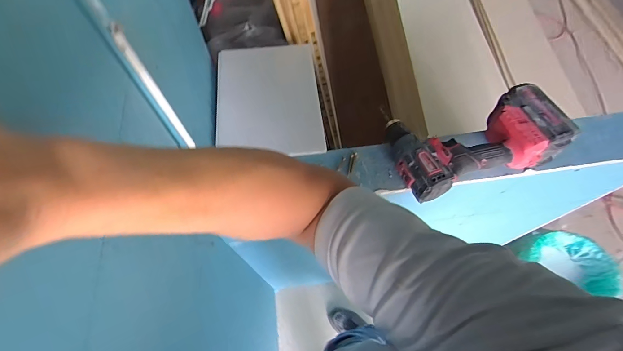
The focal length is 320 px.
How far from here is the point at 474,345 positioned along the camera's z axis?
0.188m

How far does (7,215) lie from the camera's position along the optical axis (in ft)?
0.396

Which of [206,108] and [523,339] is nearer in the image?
[523,339]

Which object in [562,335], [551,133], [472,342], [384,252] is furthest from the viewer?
[551,133]

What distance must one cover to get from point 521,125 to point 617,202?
145.4cm

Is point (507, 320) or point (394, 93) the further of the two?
point (394, 93)

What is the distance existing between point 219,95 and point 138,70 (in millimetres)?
272

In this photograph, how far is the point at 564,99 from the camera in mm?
1869

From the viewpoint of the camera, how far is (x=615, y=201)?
1.481 metres

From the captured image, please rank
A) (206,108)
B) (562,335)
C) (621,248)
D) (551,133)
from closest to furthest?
(562,335) < (551,133) < (206,108) < (621,248)

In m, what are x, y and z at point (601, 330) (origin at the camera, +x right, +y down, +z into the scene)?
(0.150, 0.080, 0.166)

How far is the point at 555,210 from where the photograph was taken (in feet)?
2.652

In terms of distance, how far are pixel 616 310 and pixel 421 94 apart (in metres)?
2.174

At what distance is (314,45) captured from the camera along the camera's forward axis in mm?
786

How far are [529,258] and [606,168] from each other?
78.9 centimetres

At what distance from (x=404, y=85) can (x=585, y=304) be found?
56.27 inches

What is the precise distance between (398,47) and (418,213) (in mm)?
893

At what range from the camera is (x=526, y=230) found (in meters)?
0.940

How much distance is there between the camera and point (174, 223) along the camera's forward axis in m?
0.205

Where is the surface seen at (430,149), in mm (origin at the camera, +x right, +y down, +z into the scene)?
(182, -40, 492)

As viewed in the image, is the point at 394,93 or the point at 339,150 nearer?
the point at 339,150

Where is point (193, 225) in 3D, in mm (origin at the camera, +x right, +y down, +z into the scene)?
(-81, 34, 216)

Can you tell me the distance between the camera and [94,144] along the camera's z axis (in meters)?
0.168
